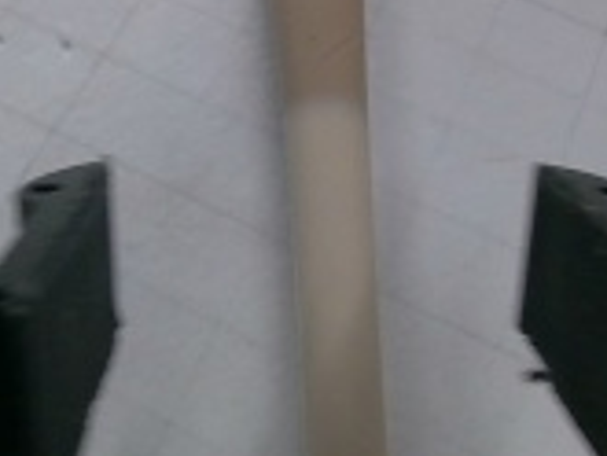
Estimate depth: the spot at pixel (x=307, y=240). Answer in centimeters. around 14.7 centimetres
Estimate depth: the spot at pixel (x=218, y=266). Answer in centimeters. around 15.2 centimetres
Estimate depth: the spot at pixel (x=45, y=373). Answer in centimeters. around 7.1 centimetres
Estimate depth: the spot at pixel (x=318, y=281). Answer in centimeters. around 14.3 centimetres
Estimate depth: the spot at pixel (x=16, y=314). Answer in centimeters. around 6.7 centimetres
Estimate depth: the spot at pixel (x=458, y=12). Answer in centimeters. around 18.0 centimetres
